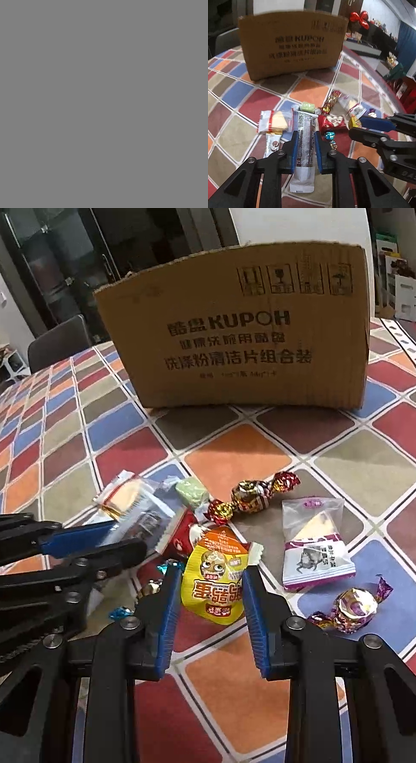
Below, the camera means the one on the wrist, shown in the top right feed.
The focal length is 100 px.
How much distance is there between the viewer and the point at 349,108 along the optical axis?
0.608ft

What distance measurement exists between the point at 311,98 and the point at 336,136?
0.289ft

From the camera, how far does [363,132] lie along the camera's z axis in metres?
0.102

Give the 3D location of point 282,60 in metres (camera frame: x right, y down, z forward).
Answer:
(-0.062, -0.093, 0.187)

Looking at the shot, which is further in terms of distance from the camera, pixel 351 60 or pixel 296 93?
pixel 351 60

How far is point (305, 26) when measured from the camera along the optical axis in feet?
0.471

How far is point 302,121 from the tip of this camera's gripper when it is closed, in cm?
2.2

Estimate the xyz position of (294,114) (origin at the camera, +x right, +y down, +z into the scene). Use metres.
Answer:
(-0.030, 0.018, 0.165)

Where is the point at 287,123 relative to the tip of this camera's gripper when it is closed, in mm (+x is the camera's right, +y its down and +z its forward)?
(-31, -11, 20)

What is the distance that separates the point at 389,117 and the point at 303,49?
20.3cm

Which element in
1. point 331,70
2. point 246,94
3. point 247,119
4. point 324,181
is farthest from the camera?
point 331,70

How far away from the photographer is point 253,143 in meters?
0.126

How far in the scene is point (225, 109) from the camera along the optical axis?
147 millimetres

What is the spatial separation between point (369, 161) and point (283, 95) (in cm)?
20.9

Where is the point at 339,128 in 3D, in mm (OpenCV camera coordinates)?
(45, 38, 150)

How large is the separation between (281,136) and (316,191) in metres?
0.101

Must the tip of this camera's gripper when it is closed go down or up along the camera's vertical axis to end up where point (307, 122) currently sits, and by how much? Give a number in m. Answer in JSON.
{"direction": "up", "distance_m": 0.018}

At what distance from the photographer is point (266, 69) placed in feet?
0.615

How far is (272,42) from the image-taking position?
0.146m

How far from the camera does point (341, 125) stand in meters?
0.149

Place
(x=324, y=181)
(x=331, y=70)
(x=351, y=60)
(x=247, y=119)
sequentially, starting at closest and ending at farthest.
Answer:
(x=324, y=181)
(x=247, y=119)
(x=331, y=70)
(x=351, y=60)

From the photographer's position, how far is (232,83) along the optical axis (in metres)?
0.190

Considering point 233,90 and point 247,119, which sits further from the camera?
point 233,90

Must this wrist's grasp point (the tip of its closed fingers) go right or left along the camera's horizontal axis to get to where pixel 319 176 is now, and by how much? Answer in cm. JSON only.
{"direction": "right", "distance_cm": 1.9}

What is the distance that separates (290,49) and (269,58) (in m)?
0.045

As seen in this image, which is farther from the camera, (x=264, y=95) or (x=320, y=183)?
(x=264, y=95)

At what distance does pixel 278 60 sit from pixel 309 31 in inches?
3.41
